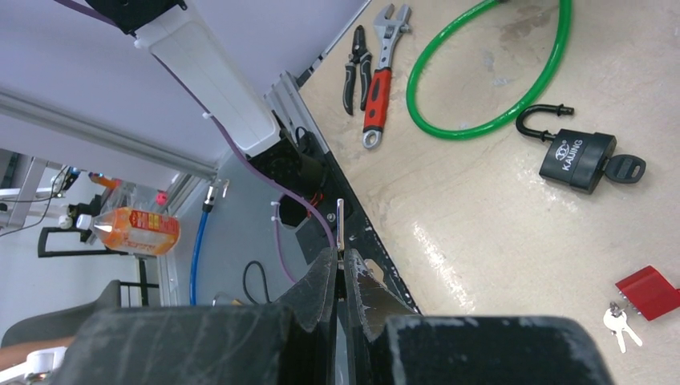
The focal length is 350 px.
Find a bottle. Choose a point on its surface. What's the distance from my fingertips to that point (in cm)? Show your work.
Where the fingertips would meet: at (341, 259), depth ≈ 14.8 cm
Bottle: at (133, 230), depth ≈ 76.7 cm
Forward = object depth - fingertip depth = 76.7 - 14.8 = 61.9 cm
Right of the fingertips ≈ -47.1 cm
Down from the fingertips ≈ 4.8 cm
Straight-line distance = √(forward² + right² + down²) = √(61.9² + (-47.1)² + 4.8²) = 77.9 cm
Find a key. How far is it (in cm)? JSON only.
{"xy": [615, 322], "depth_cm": 30.2}
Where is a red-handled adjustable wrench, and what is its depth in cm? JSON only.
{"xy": [390, 28], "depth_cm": 56.3}
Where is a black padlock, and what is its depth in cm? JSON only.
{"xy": [579, 160], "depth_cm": 32.7}
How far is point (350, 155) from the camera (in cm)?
56.7
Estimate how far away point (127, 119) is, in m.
0.677
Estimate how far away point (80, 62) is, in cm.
57.6
